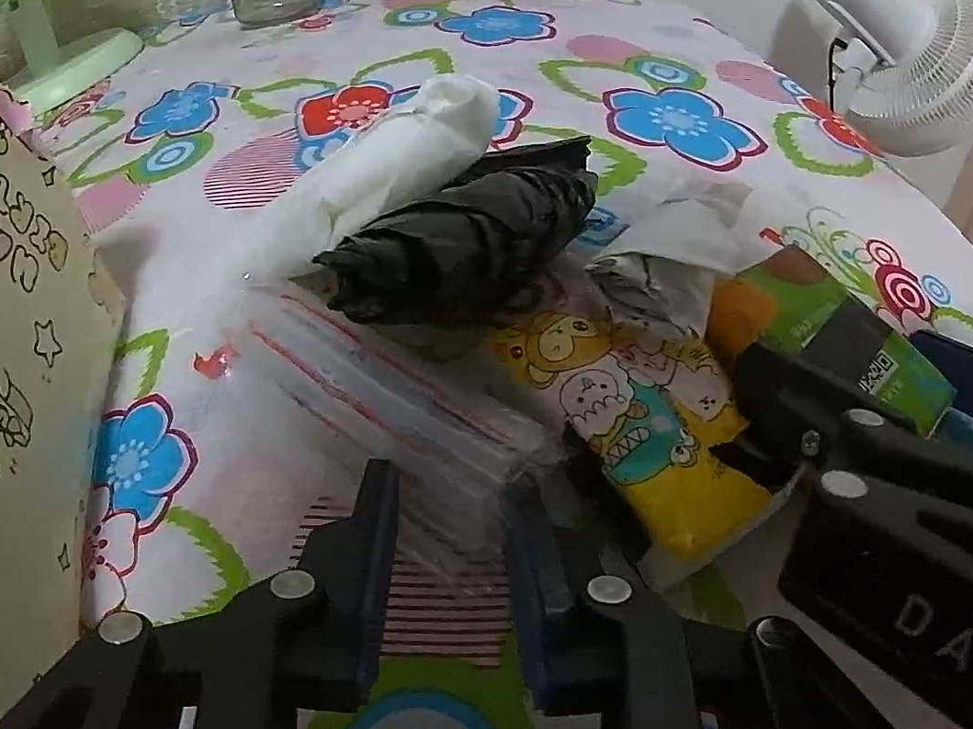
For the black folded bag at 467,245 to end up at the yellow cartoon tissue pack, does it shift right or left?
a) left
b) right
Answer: b) right
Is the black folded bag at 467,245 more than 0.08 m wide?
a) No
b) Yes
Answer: a) No
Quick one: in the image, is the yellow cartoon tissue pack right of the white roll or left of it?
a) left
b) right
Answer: b) right
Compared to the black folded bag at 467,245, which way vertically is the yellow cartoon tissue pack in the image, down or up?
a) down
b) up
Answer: a) down
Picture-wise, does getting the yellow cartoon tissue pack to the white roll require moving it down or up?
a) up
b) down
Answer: a) up
